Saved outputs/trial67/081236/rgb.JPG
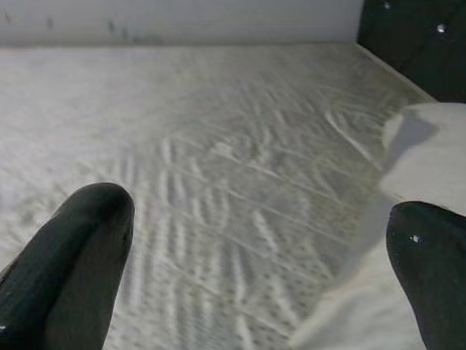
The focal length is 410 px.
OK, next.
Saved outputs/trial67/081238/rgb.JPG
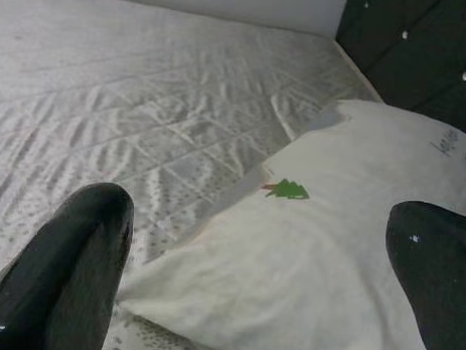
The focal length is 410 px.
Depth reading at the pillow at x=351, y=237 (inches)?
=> 16.0 in.
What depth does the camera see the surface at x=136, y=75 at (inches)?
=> 36.5 in.
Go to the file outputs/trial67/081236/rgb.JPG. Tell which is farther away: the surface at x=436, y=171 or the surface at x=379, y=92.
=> The surface at x=379, y=92.
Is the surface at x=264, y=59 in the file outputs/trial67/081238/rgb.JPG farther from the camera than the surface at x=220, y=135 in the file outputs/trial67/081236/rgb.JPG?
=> Yes.
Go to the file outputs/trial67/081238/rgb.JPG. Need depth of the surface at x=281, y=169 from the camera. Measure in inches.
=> 19.9 in.
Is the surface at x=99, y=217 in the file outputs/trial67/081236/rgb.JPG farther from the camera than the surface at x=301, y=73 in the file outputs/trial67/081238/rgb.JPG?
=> No.
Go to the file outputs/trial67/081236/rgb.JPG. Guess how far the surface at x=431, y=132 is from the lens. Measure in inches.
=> 24.7 in.
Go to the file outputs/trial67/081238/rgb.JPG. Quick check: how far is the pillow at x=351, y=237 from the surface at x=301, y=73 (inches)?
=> 31.9 in.
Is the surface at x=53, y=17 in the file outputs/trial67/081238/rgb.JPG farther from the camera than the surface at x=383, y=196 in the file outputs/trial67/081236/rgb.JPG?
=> Yes.
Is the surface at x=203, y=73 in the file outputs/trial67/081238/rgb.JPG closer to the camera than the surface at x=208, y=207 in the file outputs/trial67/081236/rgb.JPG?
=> No.
